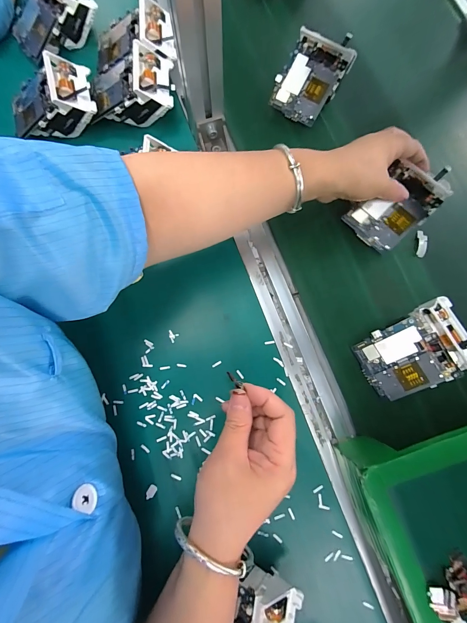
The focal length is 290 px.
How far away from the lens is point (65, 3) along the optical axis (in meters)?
0.365

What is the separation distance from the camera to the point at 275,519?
0.315 metres

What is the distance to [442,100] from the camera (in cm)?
46.7

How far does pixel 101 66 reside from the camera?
0.382m

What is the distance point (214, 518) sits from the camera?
0.661 ft

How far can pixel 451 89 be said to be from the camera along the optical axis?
0.453m

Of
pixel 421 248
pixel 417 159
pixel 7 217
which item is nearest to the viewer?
pixel 7 217

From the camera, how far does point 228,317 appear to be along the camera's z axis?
0.350 m

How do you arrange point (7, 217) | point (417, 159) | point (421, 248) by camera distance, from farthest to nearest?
point (421, 248) > point (417, 159) > point (7, 217)

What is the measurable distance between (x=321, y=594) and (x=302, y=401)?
7.44 inches

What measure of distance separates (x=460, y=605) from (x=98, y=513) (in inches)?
10.62

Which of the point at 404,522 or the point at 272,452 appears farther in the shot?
the point at 404,522

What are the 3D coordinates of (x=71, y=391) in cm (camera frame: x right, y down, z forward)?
(-12.0, 5.8, 21.5)

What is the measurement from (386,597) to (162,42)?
2.252 feet

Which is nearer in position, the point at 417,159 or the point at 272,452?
the point at 272,452

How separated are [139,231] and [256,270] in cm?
16.9

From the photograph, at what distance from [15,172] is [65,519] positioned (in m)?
0.215

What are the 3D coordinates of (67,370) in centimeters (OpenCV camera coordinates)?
(-12.4, 4.4, 21.7)

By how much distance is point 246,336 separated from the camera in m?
0.346

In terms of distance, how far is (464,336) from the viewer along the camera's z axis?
30.7 cm

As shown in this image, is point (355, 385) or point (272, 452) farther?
point (355, 385)

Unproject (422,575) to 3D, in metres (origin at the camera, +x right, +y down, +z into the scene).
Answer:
(0.144, 0.201, 0.232)

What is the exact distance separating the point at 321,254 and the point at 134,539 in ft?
1.135
